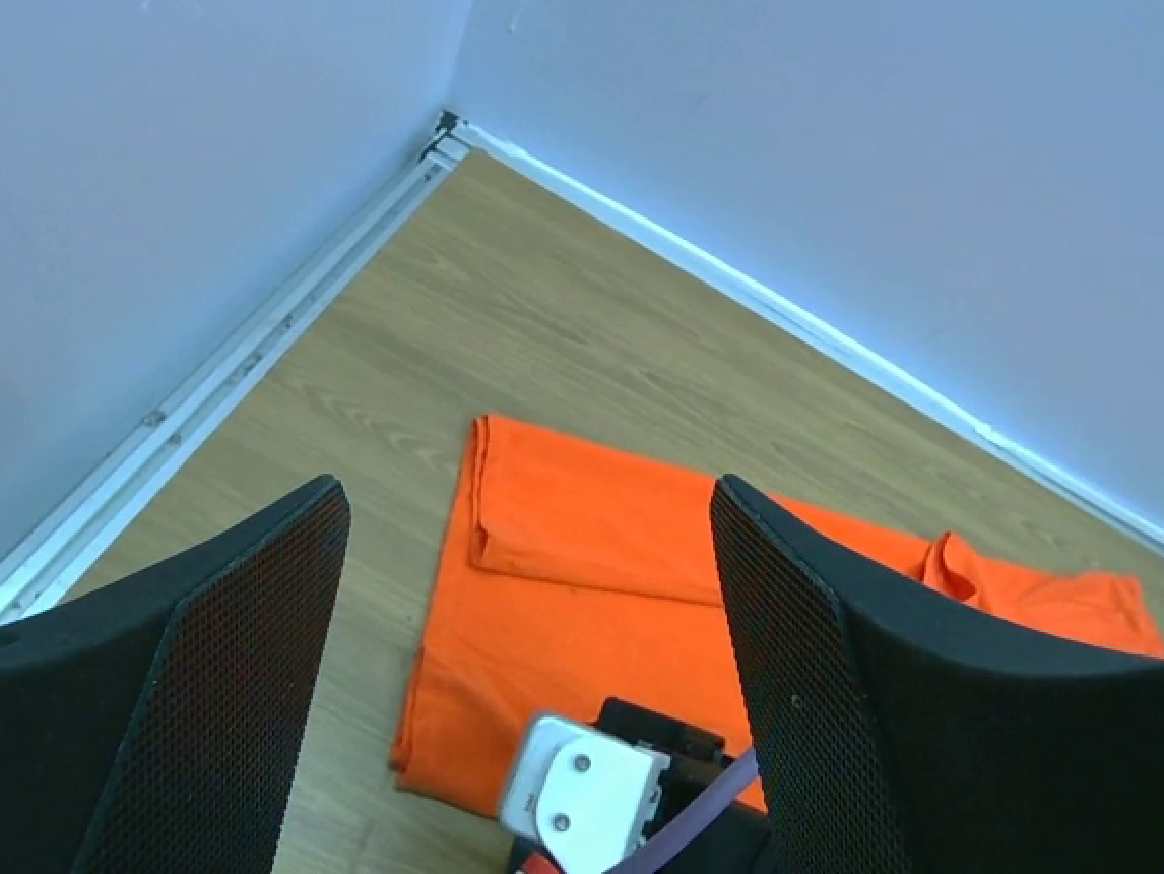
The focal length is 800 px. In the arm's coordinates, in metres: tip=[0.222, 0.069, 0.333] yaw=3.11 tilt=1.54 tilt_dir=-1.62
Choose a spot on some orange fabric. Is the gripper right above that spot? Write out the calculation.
Orange fabric: at (577, 584)
Where the gripper would land: (315, 804)
Gap right in the image ~ 0.142 m
Gap up in the image ~ 0.137 m
Image right, in the arm's axes = (cos(yaw), sin(yaw)) = (cos(3.11), sin(3.11)) = (-1.000, 0.032)
Image up, in the arm's axes = (-sin(yaw), cos(yaw)) = (-0.032, -1.000)
Move = gap right * image right + gap up * image up = 0.142 * (-1.000, 0.032) + 0.137 * (-0.032, -1.000) = (-0.146, -0.132) m
New position = tip + move = (0.222, 0.069) + (-0.146, -0.132) = (0.076, -0.063) m
Distance to move = sqrt((-0.146)**2 + (-0.132)**2) = 0.197 m
Lined up (within 0.02 m)? 0.197 >= 0.02, so no
